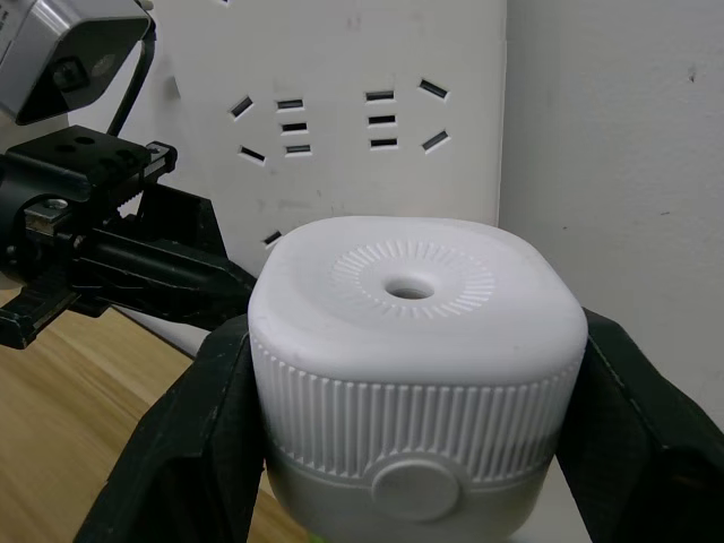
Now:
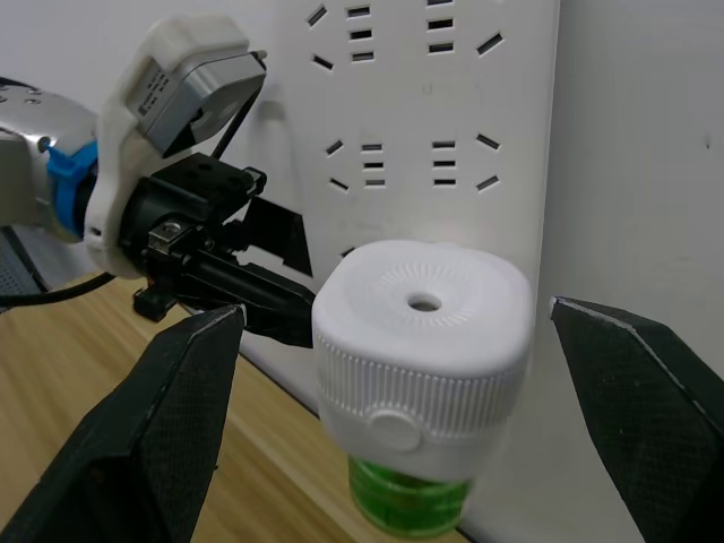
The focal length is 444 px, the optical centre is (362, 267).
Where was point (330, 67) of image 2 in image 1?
[226, 1]
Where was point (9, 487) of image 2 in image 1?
out of view
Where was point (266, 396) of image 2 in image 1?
hidden
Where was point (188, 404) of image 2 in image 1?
on the gripper
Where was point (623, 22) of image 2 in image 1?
out of view
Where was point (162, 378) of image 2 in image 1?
on the gripper
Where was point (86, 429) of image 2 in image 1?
on the gripper
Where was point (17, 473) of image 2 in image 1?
out of view
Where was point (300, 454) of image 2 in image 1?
hidden
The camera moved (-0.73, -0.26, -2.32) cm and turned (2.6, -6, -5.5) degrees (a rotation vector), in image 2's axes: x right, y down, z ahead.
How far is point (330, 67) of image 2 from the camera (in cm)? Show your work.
Same point in image 1: (226, 1)
Lens distortion: small
Without the rotation = (226, 1) rotated by (-2.6, 6, 5.5) degrees = (302, 24)
Disparity in y = 24 - 67 = -43 px
Pixels from centre = 24 - 267 = -243 px
Depth = (focal length * move down - pixels from centre * move ahead) / disparity = (444 * (-0.26) - (-243) * (-2.32)) / (-43) = (-115.44 - 563.76) / (-43) = -679.2 / (-43) = 15.8 cm
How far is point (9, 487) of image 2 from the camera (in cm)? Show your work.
Same point in image 1: out of view, so can't triangulate
Estimated depth ~ 37.2 cm
